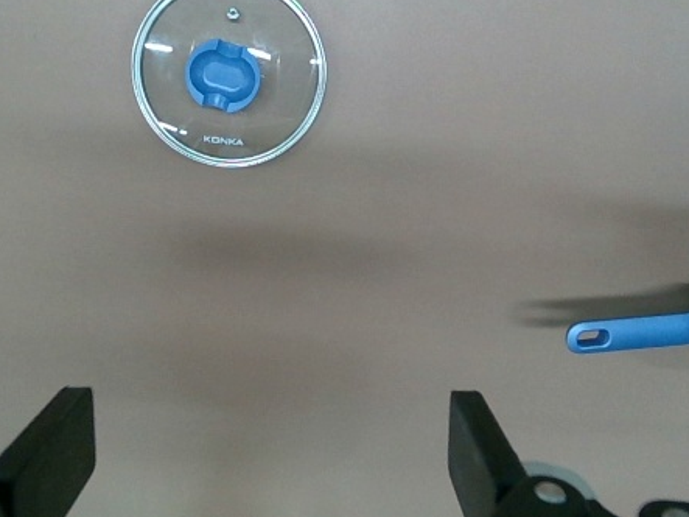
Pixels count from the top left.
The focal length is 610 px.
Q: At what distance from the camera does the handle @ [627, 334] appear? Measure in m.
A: About 0.504 metres
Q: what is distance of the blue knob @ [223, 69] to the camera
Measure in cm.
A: About 48.4 centimetres
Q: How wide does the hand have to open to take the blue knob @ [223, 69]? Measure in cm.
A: About 6.1 centimetres
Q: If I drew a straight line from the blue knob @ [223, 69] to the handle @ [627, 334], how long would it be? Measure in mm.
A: About 402 millimetres
